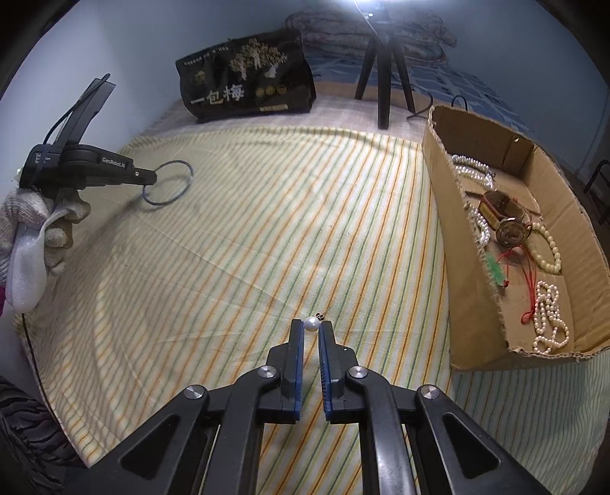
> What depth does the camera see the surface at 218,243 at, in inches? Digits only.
7.4
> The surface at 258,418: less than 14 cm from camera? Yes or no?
Yes
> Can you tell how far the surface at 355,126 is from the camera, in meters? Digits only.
0.275
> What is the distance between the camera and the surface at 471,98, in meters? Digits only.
0.443
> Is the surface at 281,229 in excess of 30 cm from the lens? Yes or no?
No
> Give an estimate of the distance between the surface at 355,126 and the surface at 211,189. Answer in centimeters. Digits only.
20.4
